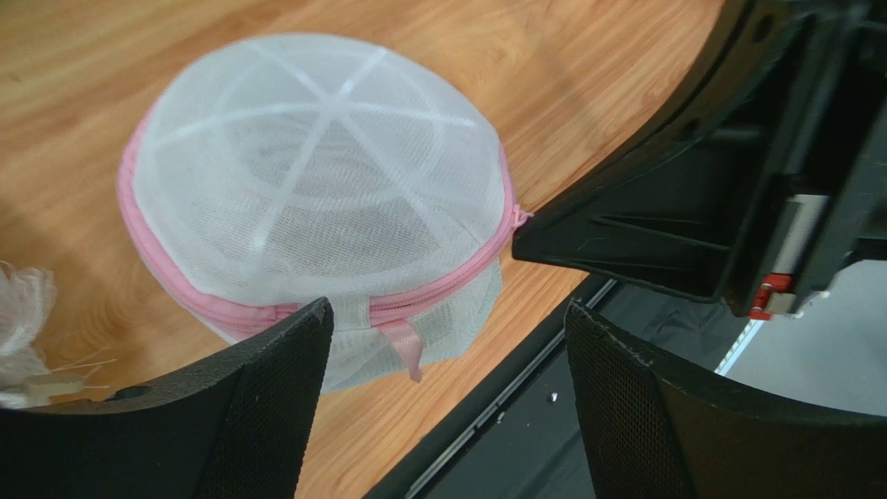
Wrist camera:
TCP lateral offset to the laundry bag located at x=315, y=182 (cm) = left 4.9
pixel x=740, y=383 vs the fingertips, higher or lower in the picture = lower
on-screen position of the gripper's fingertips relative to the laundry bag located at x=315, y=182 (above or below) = below
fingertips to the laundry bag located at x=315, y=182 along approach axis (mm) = 46
